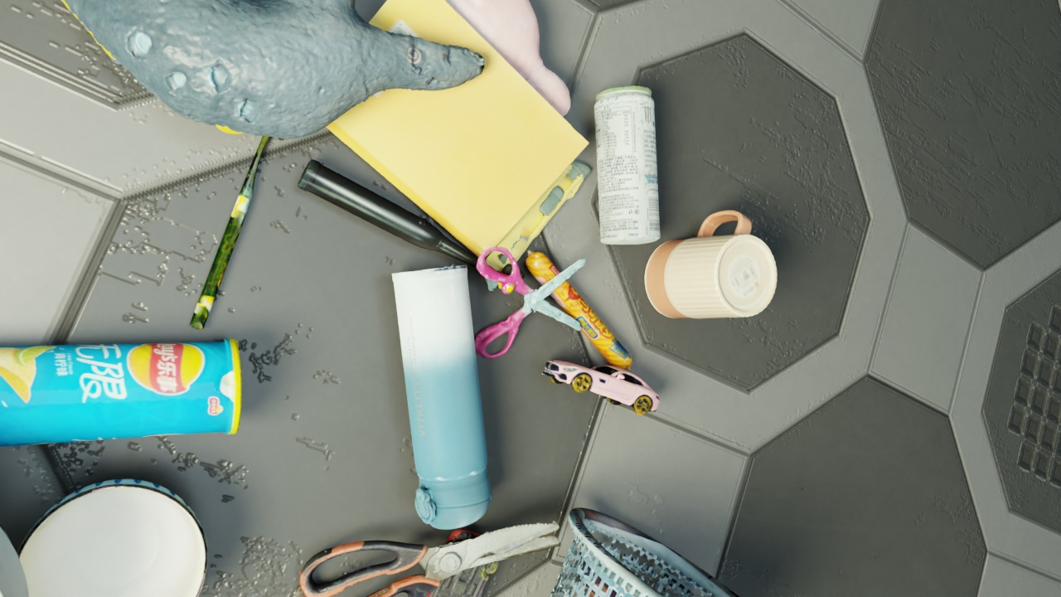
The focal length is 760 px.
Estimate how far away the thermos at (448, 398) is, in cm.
64.8
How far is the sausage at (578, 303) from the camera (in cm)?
73.5
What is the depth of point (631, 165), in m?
0.710
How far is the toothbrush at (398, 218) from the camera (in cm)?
65.6
